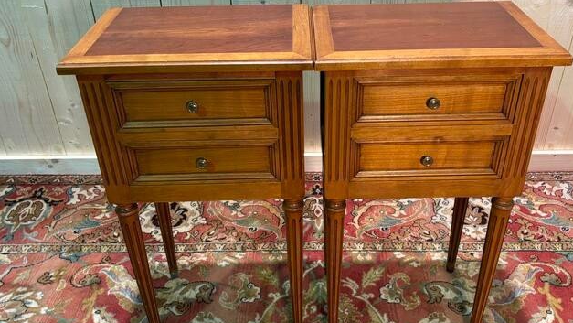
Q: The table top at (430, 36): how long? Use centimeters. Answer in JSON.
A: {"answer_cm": 43.5}
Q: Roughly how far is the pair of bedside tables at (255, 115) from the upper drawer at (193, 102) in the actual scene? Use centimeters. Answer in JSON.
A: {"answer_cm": 10.6}
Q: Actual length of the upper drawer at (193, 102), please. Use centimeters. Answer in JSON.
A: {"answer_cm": 25.1}
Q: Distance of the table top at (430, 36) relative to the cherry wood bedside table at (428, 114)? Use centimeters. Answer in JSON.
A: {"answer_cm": 14.1}
